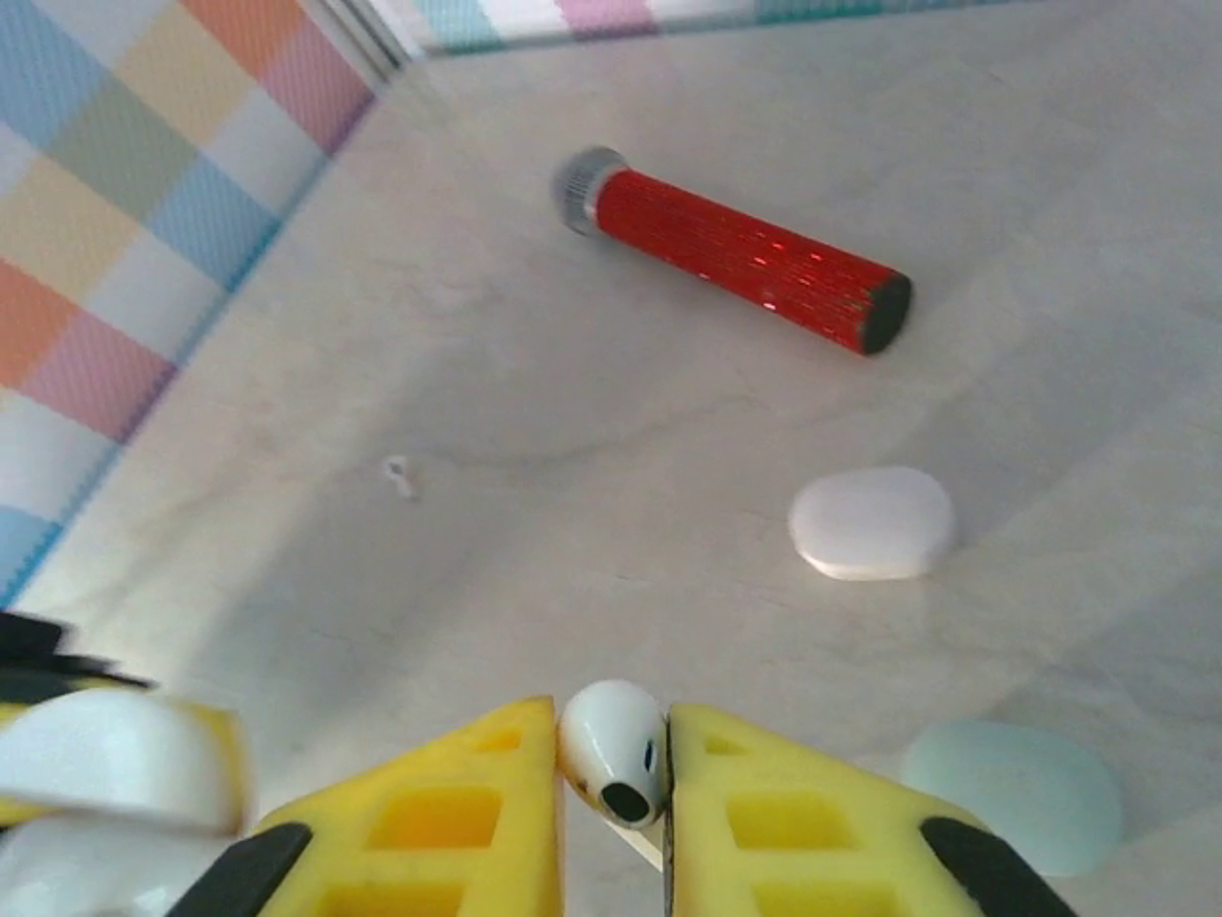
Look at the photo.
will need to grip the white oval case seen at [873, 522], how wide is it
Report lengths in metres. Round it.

0.06 metres

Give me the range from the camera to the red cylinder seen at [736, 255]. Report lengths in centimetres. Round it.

36 centimetres

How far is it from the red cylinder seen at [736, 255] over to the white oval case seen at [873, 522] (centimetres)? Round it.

15 centimetres

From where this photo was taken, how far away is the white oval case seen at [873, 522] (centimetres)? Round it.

28 centimetres

